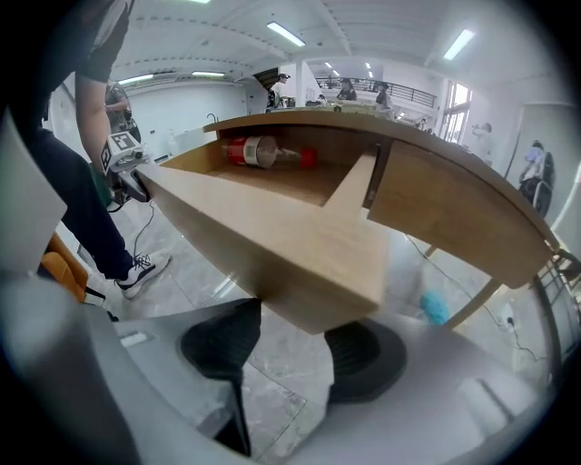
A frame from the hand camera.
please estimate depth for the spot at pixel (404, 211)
15.8 centimeters

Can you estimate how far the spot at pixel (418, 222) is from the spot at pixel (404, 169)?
8.2 centimeters

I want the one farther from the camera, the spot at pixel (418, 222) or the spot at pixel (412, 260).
the spot at pixel (412, 260)

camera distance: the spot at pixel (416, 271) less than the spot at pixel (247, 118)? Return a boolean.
false

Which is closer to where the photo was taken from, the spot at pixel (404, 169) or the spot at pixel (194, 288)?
the spot at pixel (404, 169)

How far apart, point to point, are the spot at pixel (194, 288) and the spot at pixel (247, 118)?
56.2 centimeters

